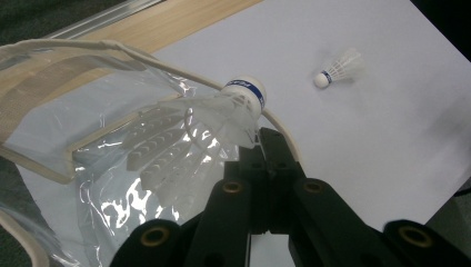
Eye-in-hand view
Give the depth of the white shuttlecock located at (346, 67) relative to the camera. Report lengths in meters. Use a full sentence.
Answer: The white shuttlecock located at (346, 67) has a depth from the camera of 0.414 meters.
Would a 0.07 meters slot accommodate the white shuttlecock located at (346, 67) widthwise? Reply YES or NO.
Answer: YES
